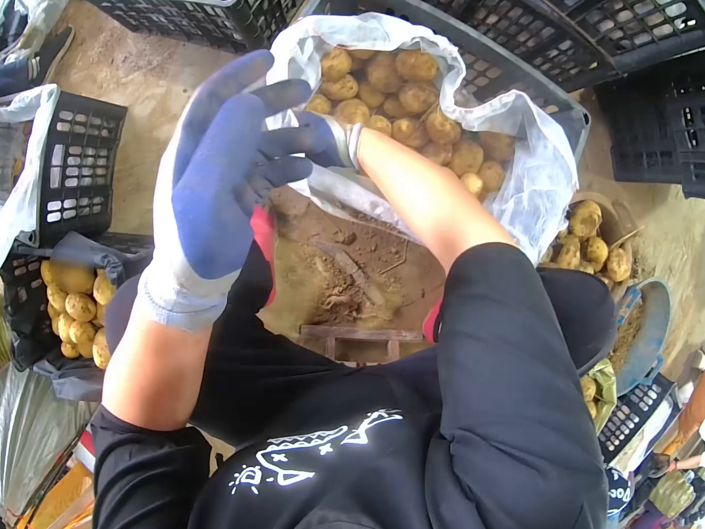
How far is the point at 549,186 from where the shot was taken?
0.424m

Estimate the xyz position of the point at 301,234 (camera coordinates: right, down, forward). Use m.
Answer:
(-0.114, -0.067, 0.710)

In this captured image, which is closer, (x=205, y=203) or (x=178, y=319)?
(x=205, y=203)

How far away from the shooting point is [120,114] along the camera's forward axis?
1.966ft

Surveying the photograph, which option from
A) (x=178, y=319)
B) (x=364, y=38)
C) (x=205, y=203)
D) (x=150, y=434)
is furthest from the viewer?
(x=364, y=38)

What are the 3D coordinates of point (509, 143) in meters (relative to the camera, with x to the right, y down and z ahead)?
(0.333, -0.254, 0.586)

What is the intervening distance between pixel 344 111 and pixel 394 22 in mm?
228

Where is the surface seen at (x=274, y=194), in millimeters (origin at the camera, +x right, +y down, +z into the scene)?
(-171, -153, 678)

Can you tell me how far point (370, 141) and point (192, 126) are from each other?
0.877ft

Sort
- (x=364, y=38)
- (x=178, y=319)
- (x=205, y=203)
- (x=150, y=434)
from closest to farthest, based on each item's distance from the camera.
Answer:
1. (x=205, y=203)
2. (x=178, y=319)
3. (x=150, y=434)
4. (x=364, y=38)

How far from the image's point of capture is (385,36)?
387 millimetres

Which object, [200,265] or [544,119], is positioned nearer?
[200,265]

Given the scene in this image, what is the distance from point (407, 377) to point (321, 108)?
52.2 centimetres

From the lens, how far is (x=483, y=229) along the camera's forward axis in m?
0.276

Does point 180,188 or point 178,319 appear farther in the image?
point 178,319

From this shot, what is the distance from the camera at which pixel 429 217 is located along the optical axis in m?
0.317

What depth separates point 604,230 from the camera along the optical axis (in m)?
0.638

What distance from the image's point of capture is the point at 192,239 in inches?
5.73

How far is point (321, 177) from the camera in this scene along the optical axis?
1.379 feet

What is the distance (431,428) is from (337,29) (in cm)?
49.5

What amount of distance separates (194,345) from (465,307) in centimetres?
21.3

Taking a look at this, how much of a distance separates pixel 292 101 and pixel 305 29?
0.283 m

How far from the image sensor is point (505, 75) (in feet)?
1.406
